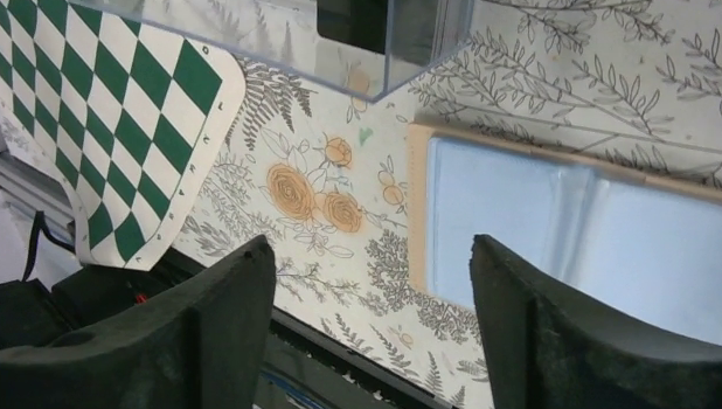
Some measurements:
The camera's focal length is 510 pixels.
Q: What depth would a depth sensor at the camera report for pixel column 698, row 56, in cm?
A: ~15.8 centimetres.
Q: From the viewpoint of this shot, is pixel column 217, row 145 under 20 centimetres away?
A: No.
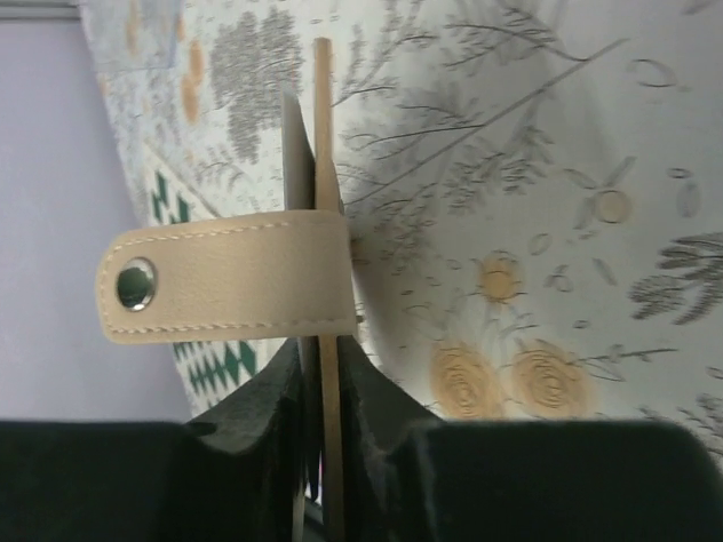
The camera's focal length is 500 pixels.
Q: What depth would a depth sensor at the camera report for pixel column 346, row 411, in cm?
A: ~9.7 centimetres.
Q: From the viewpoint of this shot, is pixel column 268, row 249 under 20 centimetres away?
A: Yes.
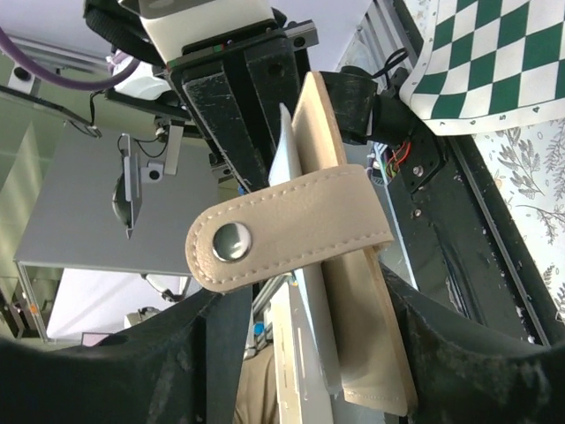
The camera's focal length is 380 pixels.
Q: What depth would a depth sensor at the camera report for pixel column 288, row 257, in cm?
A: ~8.8 centimetres.
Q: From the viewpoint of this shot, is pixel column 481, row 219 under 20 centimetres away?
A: No.
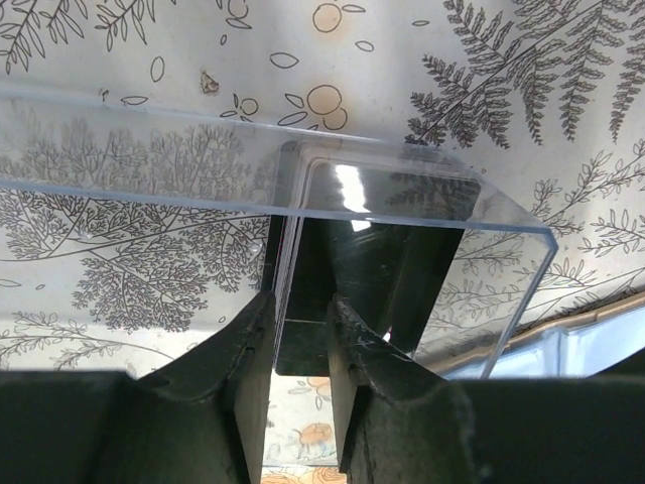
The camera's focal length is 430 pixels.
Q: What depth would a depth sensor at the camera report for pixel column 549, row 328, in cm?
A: ~21.3 centimetres.
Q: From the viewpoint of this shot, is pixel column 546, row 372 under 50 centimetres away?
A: Yes.
